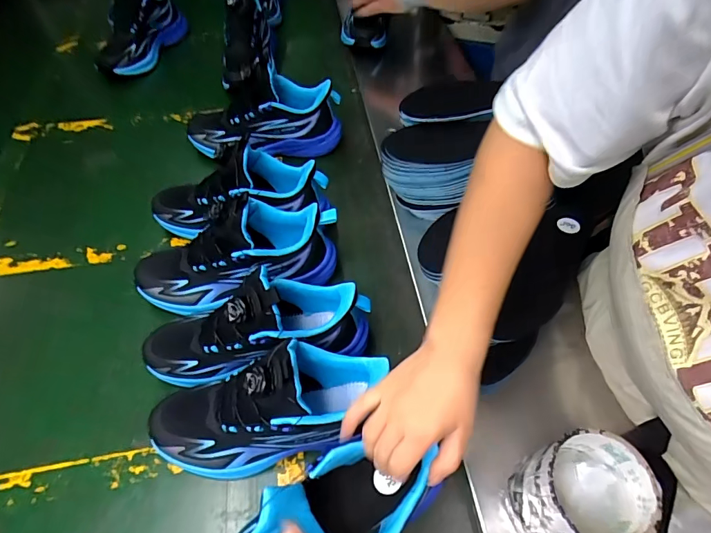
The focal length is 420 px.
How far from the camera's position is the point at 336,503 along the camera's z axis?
14.83 inches

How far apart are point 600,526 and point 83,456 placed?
0.50 m

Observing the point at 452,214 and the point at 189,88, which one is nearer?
the point at 452,214

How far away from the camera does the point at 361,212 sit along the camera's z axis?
640 mm

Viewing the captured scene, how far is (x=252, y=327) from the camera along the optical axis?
421mm

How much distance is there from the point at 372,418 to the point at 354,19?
73.1cm

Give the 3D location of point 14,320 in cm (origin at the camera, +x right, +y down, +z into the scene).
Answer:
(-41.3, 6.6, 55.8)

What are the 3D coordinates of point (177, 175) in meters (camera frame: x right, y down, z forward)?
(-0.277, -0.143, 0.693)

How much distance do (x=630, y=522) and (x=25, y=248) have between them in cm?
77.5

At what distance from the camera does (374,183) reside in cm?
66.6

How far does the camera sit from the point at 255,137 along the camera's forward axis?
0.67 m

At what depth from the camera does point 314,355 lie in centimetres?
41.5

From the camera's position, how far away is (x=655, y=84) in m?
0.20

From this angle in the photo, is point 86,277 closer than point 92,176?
Yes

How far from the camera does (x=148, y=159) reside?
2.365 ft

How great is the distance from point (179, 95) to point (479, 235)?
2.494ft

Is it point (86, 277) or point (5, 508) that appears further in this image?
point (86, 277)

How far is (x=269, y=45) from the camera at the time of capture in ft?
2.75

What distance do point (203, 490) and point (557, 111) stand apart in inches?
18.20

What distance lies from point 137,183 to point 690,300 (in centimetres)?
74.2

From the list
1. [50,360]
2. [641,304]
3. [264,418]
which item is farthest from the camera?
[50,360]

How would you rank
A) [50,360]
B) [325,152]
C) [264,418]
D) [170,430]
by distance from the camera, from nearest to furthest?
[264,418] → [170,430] → [50,360] → [325,152]

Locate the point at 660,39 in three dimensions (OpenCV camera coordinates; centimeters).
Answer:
(14.9, -11.1, 18.9)
